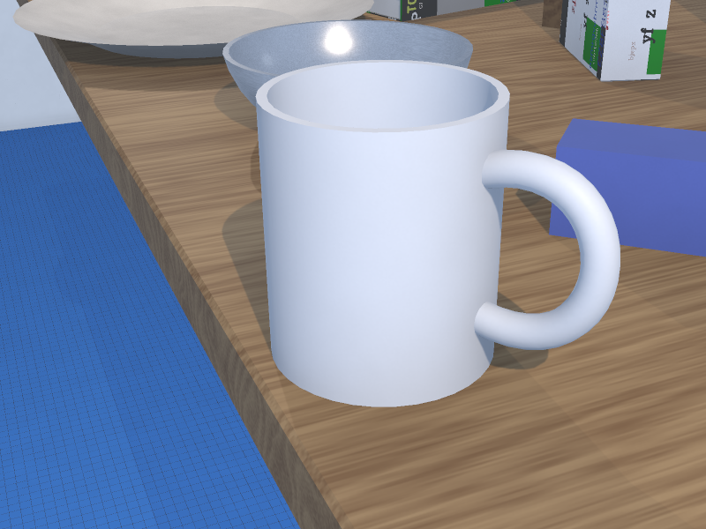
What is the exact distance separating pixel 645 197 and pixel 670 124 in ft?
0.51

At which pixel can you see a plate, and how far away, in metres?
[173,22], 0.690 metres

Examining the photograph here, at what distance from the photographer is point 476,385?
0.27 m

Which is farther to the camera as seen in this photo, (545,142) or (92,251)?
(92,251)

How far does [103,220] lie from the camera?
2660 millimetres

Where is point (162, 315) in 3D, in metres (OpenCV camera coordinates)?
(-0.439, 0.117, 2.173)

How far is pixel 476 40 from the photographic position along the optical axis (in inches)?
25.33

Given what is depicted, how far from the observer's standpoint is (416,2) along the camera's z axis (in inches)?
27.64

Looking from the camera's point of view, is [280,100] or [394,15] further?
[394,15]

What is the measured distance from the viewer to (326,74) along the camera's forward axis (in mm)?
282

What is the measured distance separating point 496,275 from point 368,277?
4.5 cm

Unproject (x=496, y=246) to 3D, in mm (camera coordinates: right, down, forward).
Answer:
(40, -5, 262)

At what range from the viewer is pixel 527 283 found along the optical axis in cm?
32.6

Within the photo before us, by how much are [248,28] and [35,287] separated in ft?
5.88

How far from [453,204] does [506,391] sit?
0.06m

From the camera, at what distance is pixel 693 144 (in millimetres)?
346

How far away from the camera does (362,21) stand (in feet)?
1.71

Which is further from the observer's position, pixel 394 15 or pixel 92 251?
pixel 92 251
